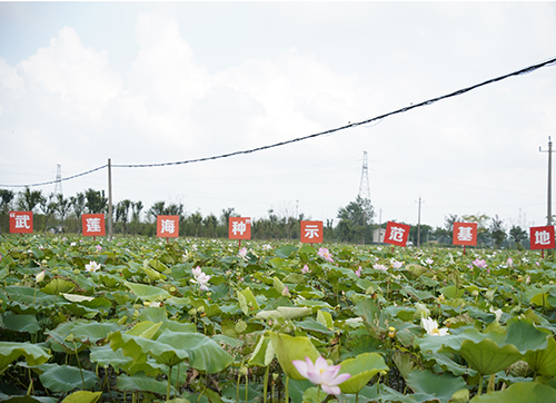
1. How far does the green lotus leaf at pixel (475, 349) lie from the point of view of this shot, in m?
1.90 m
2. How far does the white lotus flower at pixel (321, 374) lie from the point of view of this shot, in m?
1.80 m
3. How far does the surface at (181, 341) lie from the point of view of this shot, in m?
1.95 m
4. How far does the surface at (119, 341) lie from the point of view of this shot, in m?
1.89 m
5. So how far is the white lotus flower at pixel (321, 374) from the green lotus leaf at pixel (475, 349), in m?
0.64 m
